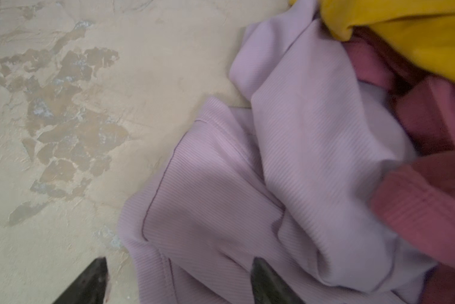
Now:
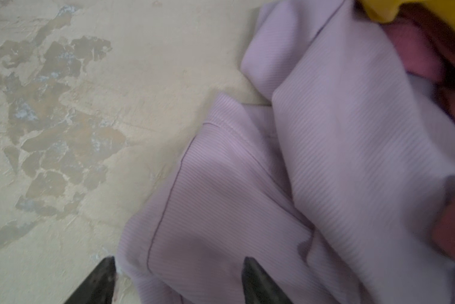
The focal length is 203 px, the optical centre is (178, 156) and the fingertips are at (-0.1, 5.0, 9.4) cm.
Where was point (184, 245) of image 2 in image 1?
[173, 218]
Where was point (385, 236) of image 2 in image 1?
[336, 210]
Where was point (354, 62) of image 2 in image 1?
[317, 72]
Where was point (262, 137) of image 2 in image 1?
[244, 134]
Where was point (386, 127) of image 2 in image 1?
[339, 122]
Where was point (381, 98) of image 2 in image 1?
[336, 100]
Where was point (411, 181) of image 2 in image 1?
[356, 164]
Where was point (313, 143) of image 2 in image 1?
[279, 134]
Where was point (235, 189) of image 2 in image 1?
[219, 174]
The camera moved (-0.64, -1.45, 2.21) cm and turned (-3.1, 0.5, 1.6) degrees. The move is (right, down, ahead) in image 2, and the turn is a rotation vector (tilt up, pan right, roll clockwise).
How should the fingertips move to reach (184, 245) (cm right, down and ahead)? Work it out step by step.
Same point in image 1: (173, 218)
Lens distortion: small
Corrected for the turn = (173, 218) rotated by (3.1, -0.5, -1.6) degrees = (173, 206)
Disparity in y = 206 - 245 = -39 px
Pixels from centre = 206 - 156 = 50 px
Depth = (focal length * move down - pixels from centre * move ahead) / disparity = (203 * (-1.45) - 50 * 2.21) / (-39) = (-294.35 - 110.5) / (-39) = -404.85 / (-39) = 10.4 cm
Right of the camera ~ 0.3 cm
Down from the camera ~ 4.3 cm
From the fingertips = (right, down, depth) - fingertips = (0.3, 4.3, 10.4) - (-0.1, 5.0, 9.4) = (0.4, -0.7, 1.0) cm
Would the fingertips close on that exact spot? maybe
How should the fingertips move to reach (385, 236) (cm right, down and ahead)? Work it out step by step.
Same point in image 1: (336, 210)
Lens distortion: small
Corrected for the turn = (336, 210) rotated by (3.1, -0.5, -1.6) degrees = (333, 194)
Disparity in x = 333 - 385 = -52 px
Pixels from centre = 333 - 178 = 155 px
Depth = (focal length * move right - pixels from centre * move ahead) / disparity = (203 * (-0.64) - 155 * 2.21) / (-52) = (-129.92 - 342.55) / (-52) = -472.47 / (-52) = 9.1 cm
Right of the camera ~ 9.3 cm
Down from the camera ~ 3.4 cm
From the fingertips = (right, down, depth) - fingertips = (9.3, 3.4, 9.1) - (-0.1, 5.0, 9.4) = (9.4, -1.6, -0.3) cm
Would the fingertips close on that exact spot? no
